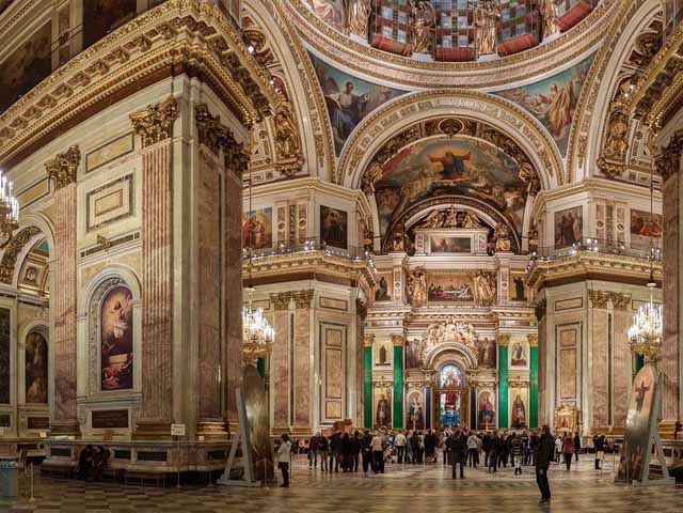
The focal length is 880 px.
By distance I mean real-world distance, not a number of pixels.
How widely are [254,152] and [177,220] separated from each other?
15654 millimetres

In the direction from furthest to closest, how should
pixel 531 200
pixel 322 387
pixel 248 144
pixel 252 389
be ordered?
1. pixel 531 200
2. pixel 322 387
3. pixel 248 144
4. pixel 252 389

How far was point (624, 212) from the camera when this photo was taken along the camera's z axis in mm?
30469

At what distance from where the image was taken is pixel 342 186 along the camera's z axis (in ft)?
103

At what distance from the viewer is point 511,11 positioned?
32.7 metres

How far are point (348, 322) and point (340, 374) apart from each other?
188cm

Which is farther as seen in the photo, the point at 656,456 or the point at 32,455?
the point at 32,455

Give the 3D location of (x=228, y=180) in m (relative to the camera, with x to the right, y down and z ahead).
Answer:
(-2.23, -1.51, 17.36)

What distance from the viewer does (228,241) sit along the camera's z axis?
17203 millimetres

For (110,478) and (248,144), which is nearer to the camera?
(110,478)

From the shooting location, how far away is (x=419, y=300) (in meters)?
45.0

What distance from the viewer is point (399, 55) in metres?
32.6

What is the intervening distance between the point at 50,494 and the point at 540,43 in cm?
2450

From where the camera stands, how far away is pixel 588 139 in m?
30.5

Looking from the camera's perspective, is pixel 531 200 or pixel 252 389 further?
pixel 531 200

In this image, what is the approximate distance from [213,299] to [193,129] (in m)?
3.12

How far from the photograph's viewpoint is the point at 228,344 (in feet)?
55.3

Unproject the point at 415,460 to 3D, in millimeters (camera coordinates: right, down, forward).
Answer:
(2248, 6161, 26609)

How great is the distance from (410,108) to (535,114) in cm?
460

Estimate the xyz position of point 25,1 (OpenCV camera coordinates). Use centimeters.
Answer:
(-734, -590, 2036)

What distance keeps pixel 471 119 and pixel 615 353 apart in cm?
1024

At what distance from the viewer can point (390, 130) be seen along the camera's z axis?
32.8 meters

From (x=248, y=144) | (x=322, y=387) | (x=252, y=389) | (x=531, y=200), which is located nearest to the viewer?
(x=252, y=389)
